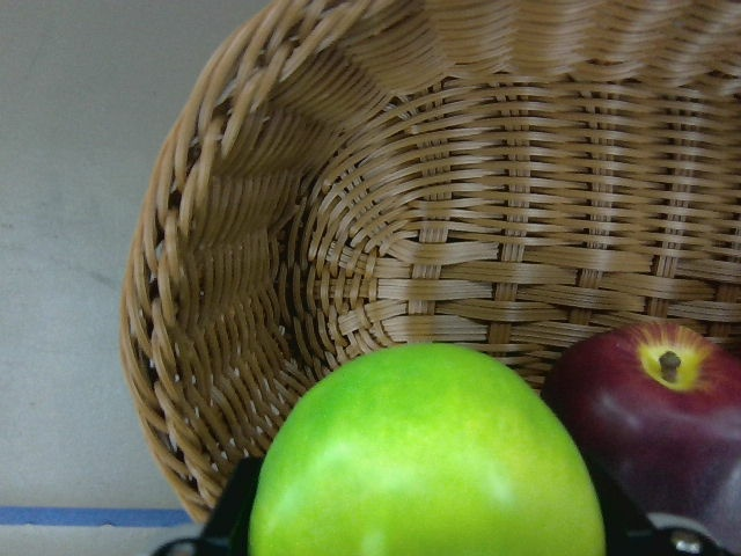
**Question:** Along the line the hand is pointing, how far ahead of the fingertips does the red apple located at (644, 394) lie? I need it in cm. Return JSON.
**Answer:** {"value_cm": 2.3}

**Question:** In the wrist camera image, what side-to-side and up-down translation aligns the tool tip with the red apple located at (644, 394)? I need it in cm. Return JSON. Count right and down as positive.
**Answer:** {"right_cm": 8.0, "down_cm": -1.6}

